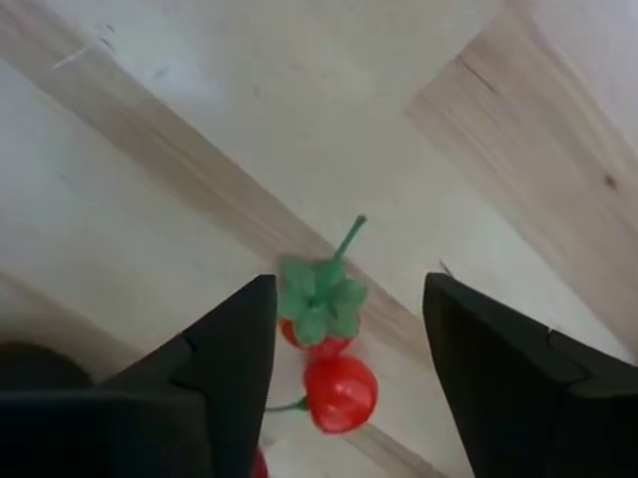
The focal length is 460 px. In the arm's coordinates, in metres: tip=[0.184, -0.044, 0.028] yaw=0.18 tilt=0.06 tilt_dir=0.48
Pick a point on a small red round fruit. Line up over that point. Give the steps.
Small red round fruit: pixel (341, 383)
Spot straight below the gripper: (342, 238)
Error right in the picture ≈ 0.000 m
Error up in the picture ≈ -0.047 m
Picture right, in the arm's axes = (cos(yaw), sin(yaw)) = (cos(0.18), sin(0.18)) = (0.984, 0.179)
Picture up, in the arm's axes = (-sin(yaw), cos(yaw)) = (-0.179, 0.984)
Move = error right × picture right + error up × picture up = 0.000 × (0.984, 0.179) + (-0.047) × (-0.179, 0.984) = (0.008, -0.046) m
New position = tip + move = (0.184, -0.044) + (0.008, -0.046) = (0.192, -0.090) m
Distance to move = √(0.008² + (-0.046)²) = 0.047 m
Lined up before moving (within 0.02 m)? 0.047 ≥ 0.02, so no
